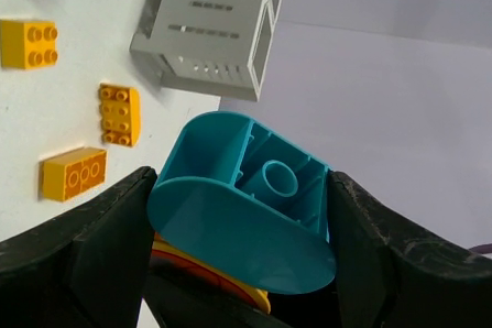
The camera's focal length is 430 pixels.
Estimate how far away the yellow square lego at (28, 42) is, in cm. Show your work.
Real span ≈ 3.1 cm
Edge pixels: (28, 21), (28, 68)
Apparent span = 68 - 21 = 47 px
Depth = focal length * real span / apparent span = 430 * 3.1 / 47 = 28.4 cm
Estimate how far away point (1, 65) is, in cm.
29.0
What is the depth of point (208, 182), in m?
0.118
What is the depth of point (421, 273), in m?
0.065
